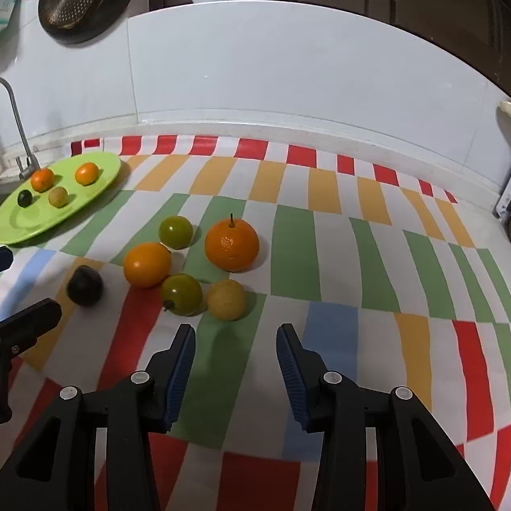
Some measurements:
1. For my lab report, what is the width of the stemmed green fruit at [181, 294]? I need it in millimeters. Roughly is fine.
28
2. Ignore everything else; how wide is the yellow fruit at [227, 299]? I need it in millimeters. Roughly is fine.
27
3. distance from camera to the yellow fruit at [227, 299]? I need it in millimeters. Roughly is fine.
151
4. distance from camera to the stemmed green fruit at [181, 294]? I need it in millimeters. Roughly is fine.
153
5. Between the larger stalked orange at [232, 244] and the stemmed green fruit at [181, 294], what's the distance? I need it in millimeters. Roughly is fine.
50
